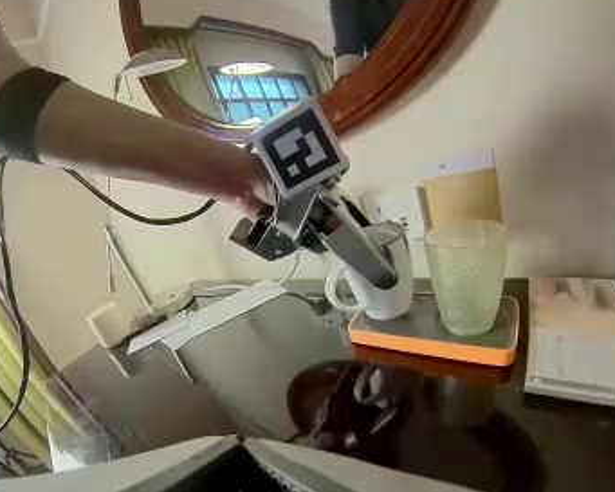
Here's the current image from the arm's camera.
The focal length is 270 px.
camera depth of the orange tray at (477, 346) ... 24.1 centimeters
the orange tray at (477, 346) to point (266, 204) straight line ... 25.1 centimeters
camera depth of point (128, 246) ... 114.3 centimeters
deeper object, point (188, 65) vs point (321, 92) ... Point (188, 65)
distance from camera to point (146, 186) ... 84.2 centimeters
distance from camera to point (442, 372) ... 24.7 centimeters
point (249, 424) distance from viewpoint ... 23.6 centimeters
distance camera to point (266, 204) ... 28.2 centimeters
